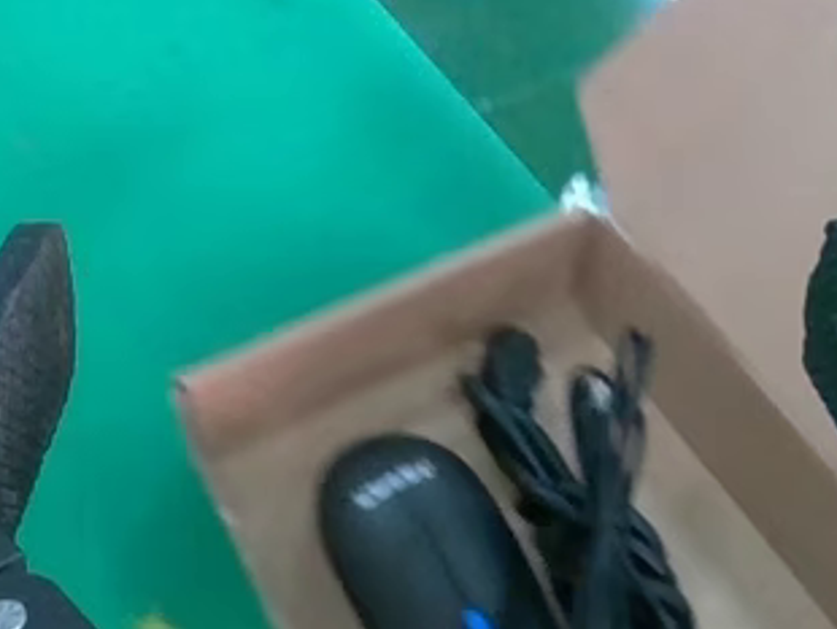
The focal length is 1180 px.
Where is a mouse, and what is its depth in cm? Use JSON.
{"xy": [425, 576], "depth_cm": 38.3}
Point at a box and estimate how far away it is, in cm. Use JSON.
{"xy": [298, 352], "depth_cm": 43.0}
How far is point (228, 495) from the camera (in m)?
0.439
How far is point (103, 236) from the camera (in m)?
0.539
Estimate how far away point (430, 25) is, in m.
1.573
